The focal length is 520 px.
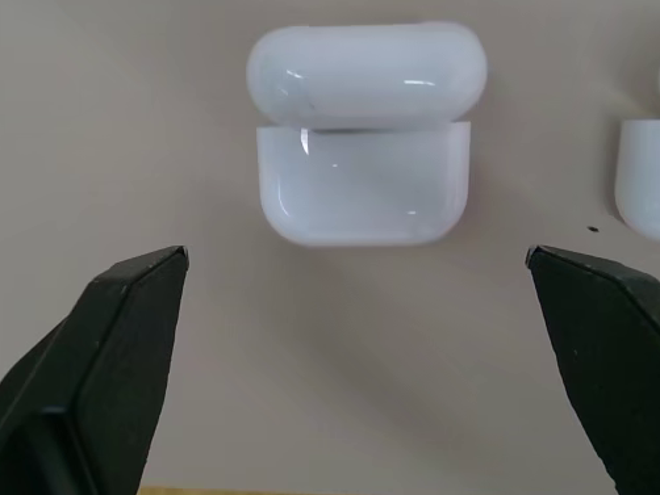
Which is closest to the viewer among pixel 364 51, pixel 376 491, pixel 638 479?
pixel 638 479

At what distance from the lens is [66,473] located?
0.198ft

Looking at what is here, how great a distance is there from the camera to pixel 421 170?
4.74 inches

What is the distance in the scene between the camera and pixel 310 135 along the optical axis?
118mm

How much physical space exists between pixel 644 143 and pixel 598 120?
1.3 centimetres

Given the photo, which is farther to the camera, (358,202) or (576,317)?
(358,202)

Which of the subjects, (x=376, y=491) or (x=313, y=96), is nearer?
(x=313, y=96)

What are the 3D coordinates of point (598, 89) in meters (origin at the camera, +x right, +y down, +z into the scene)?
(0.065, -0.038, 0.126)

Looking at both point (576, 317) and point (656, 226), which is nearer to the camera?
point (576, 317)

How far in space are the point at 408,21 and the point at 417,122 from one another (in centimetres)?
2.6

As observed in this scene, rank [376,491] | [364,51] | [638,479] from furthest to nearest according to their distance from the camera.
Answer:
[376,491], [364,51], [638,479]

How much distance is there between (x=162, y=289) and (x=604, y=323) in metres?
0.070

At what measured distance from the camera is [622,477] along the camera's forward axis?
0.073 metres

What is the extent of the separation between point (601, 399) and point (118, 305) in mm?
71

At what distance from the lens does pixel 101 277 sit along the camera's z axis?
75 mm

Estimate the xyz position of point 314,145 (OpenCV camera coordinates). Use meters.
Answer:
(-0.003, -0.023, 0.118)

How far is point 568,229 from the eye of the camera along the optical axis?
0.437 feet

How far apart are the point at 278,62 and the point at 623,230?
9.6 cm

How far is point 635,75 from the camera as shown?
12.5 cm

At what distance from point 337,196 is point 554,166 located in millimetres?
55

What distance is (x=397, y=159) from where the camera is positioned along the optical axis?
0.120 meters

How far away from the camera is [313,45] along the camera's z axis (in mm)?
105

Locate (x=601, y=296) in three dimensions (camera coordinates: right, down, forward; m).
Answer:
(0.041, 0.007, 0.080)
